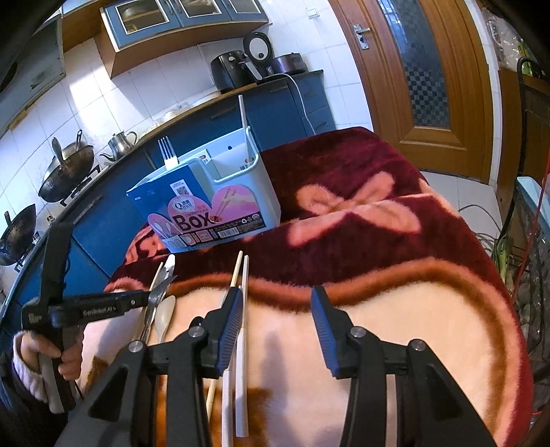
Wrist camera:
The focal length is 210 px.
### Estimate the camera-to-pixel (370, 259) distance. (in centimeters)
16.7 cm

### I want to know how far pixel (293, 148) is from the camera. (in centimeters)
45.1 cm

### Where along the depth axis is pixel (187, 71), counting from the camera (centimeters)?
95.1 cm

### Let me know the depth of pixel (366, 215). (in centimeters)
20.6 cm

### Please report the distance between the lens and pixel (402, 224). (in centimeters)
17.7 cm

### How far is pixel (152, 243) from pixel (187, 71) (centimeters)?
127.5 cm

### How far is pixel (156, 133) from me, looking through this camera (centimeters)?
56.5 cm

